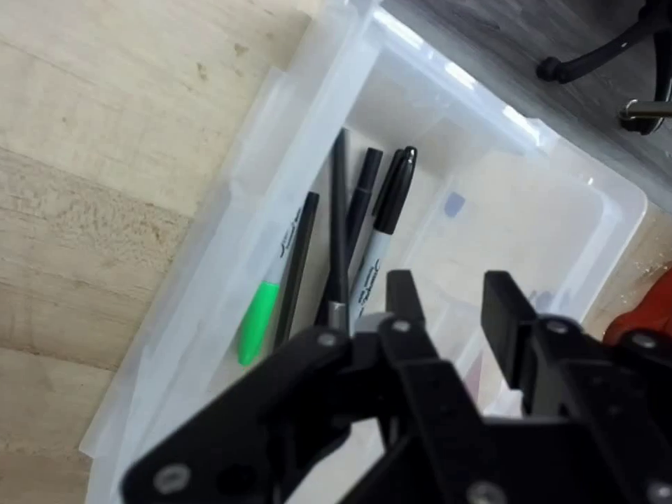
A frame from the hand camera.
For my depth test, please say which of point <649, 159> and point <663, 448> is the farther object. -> point <649, 159>
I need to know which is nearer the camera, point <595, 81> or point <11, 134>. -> point <11, 134>
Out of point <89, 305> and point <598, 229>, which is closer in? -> point <598, 229>
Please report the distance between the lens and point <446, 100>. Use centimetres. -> 23.9
